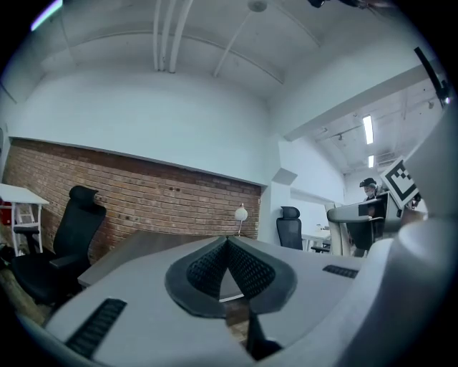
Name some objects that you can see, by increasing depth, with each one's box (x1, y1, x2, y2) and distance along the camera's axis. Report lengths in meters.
- white round lamp: [235, 203, 248, 237], 1.032 m
- black office chair: [276, 206, 330, 252], 1.142 m
- white desk: [301, 230, 331, 252], 1.379 m

